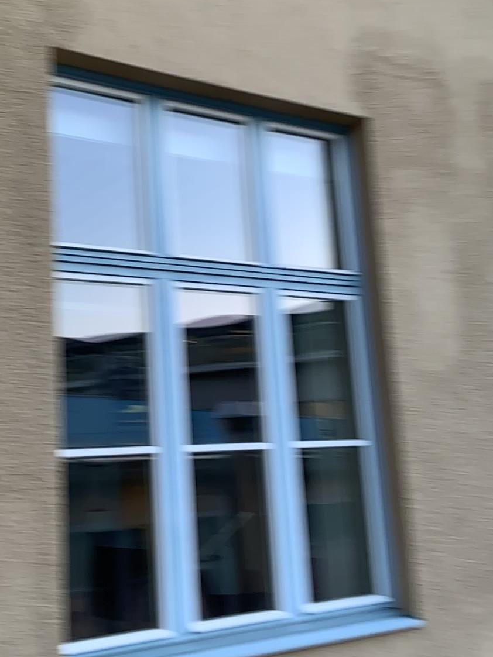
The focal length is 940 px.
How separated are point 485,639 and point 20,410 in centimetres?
263

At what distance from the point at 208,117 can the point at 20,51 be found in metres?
1.02

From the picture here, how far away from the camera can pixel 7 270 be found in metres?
3.47

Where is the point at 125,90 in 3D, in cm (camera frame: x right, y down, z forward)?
(-53, -104, 401)

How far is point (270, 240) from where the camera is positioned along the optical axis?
4.49 m

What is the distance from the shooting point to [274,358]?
14.4 feet

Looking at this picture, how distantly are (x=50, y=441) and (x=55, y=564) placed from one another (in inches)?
17.4

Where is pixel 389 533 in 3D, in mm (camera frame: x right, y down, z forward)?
(667, 967, 4528)

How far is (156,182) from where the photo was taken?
4.14 m

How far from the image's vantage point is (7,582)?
330cm

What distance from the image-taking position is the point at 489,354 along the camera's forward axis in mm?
5033

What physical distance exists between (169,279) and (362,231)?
119 centimetres

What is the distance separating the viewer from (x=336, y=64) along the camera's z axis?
4.74 m

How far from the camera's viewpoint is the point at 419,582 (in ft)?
14.8

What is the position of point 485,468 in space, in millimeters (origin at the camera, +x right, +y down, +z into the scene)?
(1207, 705, 4889)

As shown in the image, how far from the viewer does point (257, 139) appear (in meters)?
4.53
